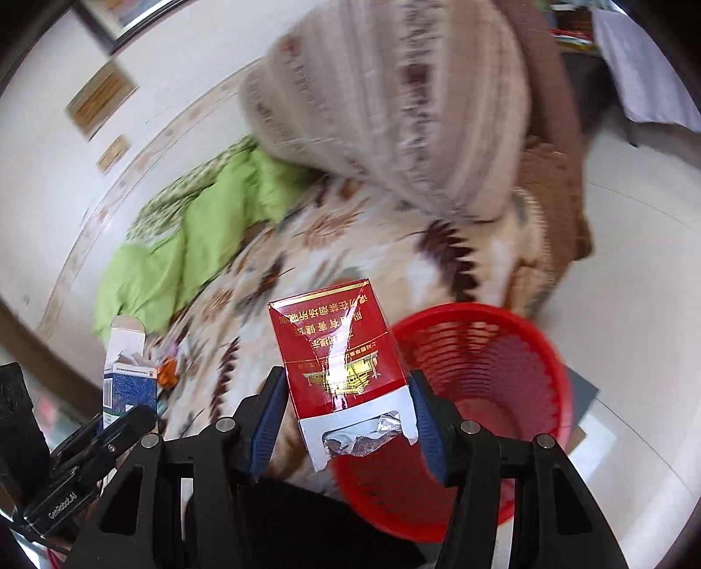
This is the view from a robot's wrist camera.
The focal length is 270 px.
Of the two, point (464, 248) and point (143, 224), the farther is point (143, 224).
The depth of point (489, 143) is 0.194 m.
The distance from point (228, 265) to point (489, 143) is 0.772 m.
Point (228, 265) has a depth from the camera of 0.780 m.
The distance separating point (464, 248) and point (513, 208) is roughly 0.097 m.
